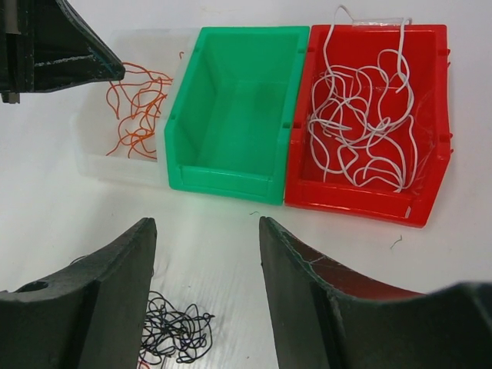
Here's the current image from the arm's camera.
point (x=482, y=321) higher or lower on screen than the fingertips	lower
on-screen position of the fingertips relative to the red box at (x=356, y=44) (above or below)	below
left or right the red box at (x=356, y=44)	right
